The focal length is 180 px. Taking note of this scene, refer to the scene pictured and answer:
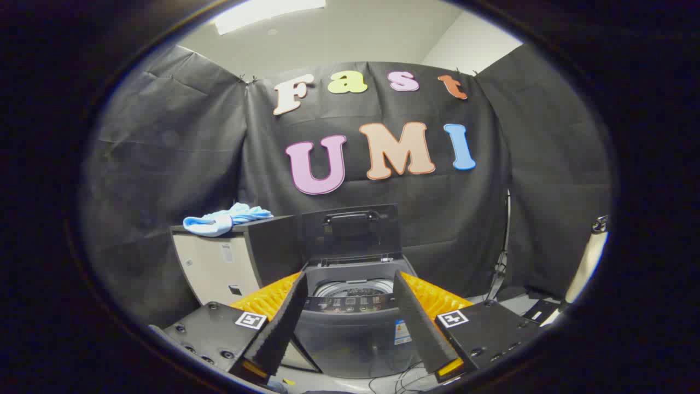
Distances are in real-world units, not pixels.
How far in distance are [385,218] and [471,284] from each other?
30.84 inches

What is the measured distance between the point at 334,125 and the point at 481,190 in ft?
2.74

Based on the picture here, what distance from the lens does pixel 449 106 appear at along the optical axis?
739 mm

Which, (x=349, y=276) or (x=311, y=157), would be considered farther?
(x=311, y=157)

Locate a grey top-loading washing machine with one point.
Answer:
(353, 328)

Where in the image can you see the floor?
(404,378)

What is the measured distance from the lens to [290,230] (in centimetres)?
56.2

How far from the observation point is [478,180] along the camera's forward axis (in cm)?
75.5

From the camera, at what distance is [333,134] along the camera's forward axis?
795 mm

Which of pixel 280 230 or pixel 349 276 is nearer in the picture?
pixel 280 230

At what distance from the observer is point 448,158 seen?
763 mm

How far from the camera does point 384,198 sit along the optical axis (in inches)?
31.70

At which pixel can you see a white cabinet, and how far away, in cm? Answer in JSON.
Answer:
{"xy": [213, 265], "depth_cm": 33.6}

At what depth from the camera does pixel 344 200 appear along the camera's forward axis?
824mm

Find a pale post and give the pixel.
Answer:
(588,262)

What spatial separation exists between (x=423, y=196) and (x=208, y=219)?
2.731 feet

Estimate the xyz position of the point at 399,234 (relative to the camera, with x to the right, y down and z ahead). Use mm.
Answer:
(160, 121, 605)

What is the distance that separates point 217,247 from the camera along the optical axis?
1.102ft

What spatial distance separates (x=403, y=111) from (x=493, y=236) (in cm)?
91.0

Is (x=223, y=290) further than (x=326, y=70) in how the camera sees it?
No

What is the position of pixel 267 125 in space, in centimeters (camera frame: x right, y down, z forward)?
(-48.8, -51.6, 83.9)
